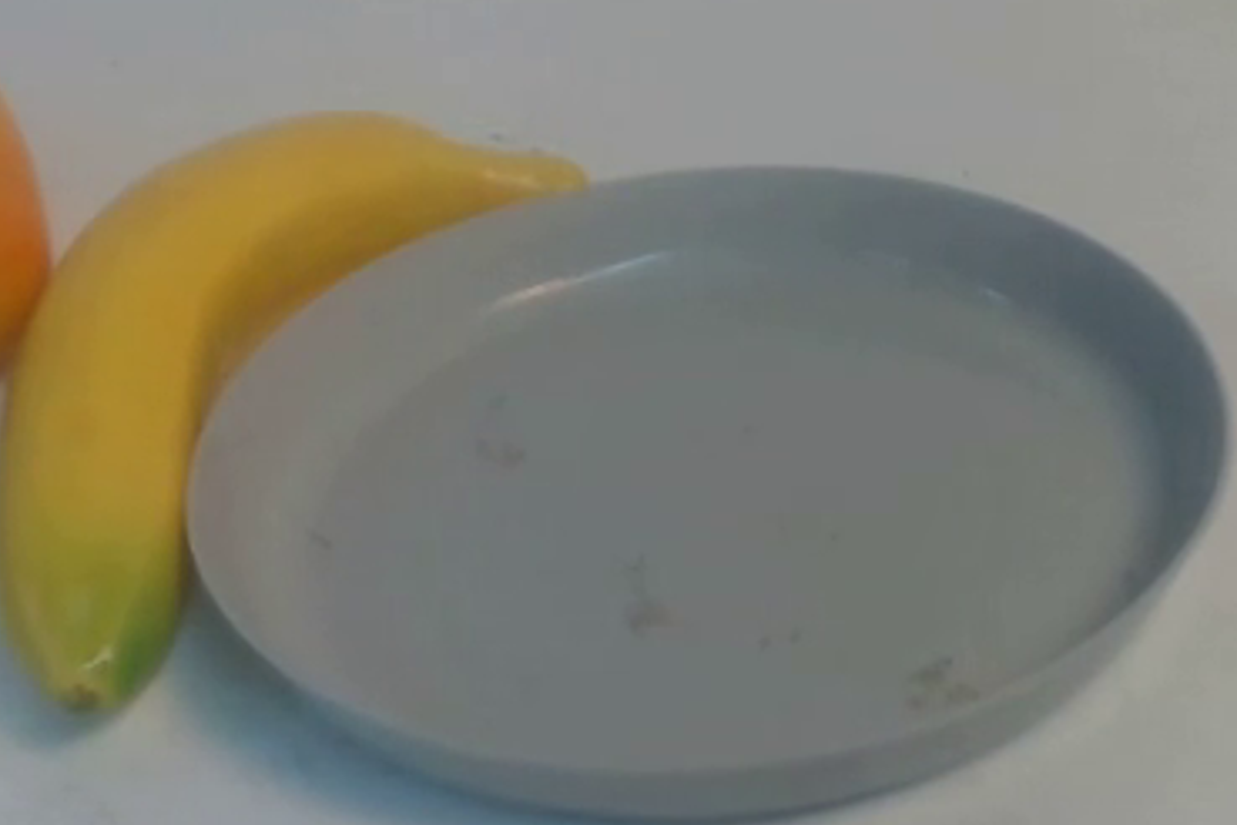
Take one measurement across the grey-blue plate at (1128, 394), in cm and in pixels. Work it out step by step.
Actual size ≈ 17.8 cm
Edge pixels: (192, 494), (1211, 494)
Apparent size = 1211 - 192 = 1019 px
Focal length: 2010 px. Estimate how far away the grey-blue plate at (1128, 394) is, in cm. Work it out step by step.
Depth = focal length * actual size / apparent size = 2010 * 17.8 / 1019 = 35.1 cm
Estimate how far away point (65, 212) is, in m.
0.468
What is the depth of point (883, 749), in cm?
30.2
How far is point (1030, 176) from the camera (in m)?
0.464
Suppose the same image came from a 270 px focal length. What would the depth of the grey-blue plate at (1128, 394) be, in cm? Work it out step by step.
Depth = focal length * actual size / apparent size = 270 * 17.8 / 1019 = 4.7 cm
